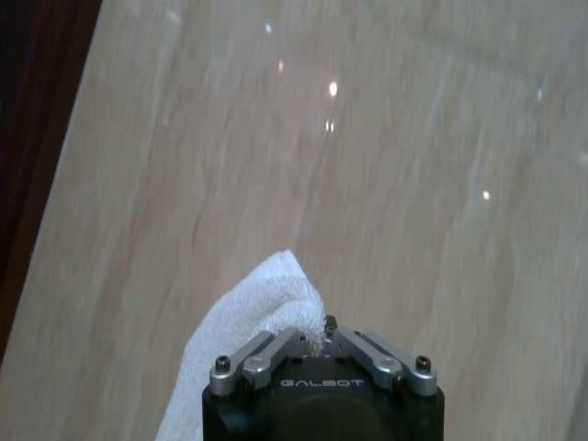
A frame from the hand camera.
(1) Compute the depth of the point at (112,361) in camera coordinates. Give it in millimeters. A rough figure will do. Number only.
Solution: 276
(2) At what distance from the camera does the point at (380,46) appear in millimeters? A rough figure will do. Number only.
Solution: 266
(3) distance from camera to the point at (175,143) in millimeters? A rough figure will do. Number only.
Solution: 278
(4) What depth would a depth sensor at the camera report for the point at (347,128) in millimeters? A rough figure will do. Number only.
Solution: 265
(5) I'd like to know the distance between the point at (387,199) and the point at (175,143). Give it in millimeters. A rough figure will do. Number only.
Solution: 198
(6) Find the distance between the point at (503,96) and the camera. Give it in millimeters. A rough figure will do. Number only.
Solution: 256
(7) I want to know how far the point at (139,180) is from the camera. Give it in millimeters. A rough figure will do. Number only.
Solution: 280
